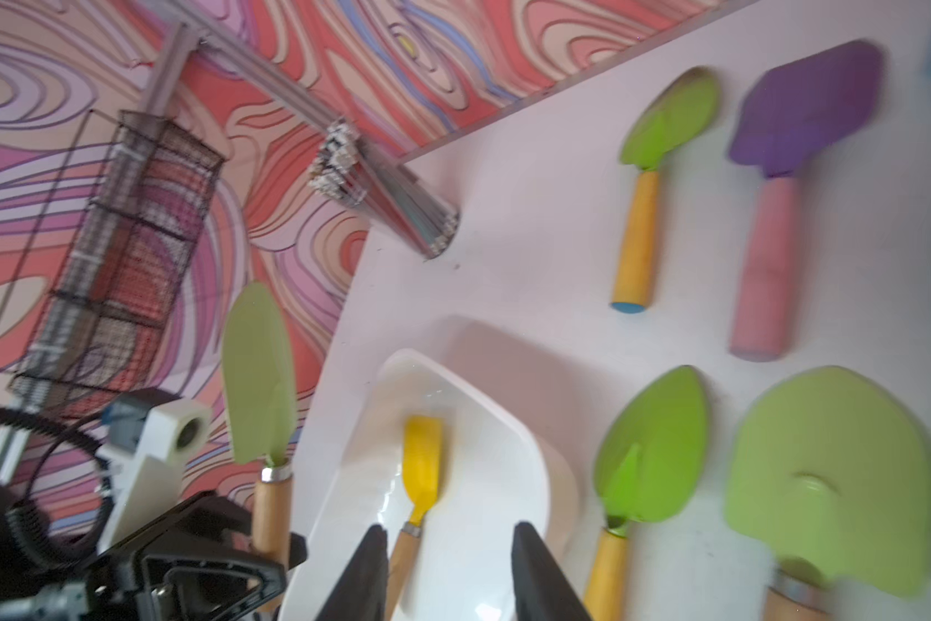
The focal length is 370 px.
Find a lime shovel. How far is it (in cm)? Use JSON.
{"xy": [681, 112], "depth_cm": 29.4}
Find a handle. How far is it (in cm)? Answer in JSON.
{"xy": [766, 289], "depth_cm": 21.5}
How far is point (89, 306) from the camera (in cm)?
52.9
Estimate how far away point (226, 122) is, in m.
0.62
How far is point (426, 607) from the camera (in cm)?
35.2
